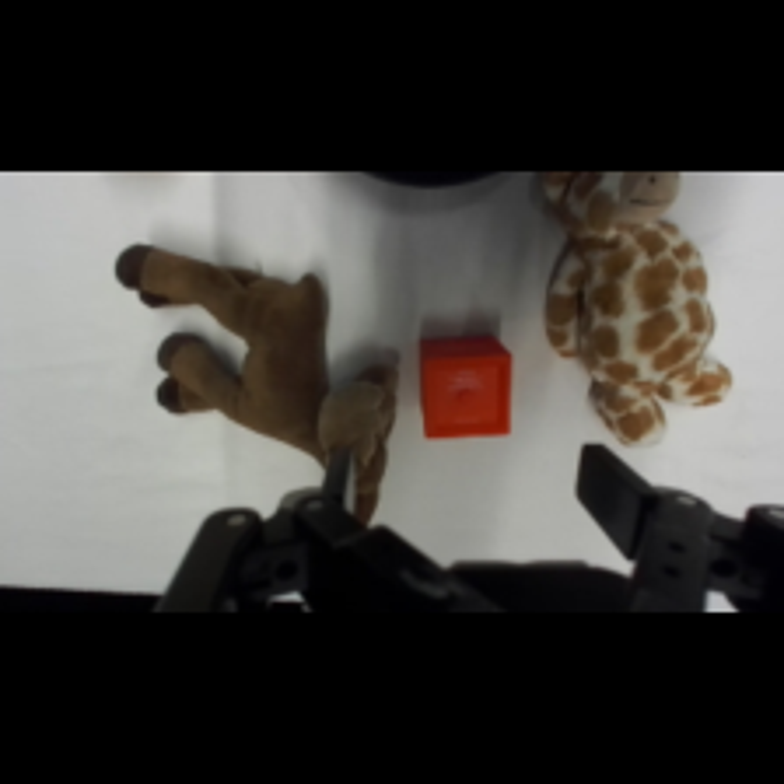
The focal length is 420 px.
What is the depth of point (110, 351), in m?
0.325
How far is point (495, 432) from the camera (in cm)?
28.7
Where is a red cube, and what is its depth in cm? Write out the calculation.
Location: (467, 386)
Edge pixels: (421, 385), (509, 385)
Size in the image = 509 - 421 = 88 px
Physical size: about 5.7 cm
Depth = focal length * physical size / size in the image = 420 * 5.7 / 88 = 27.2 cm
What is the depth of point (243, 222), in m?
0.291
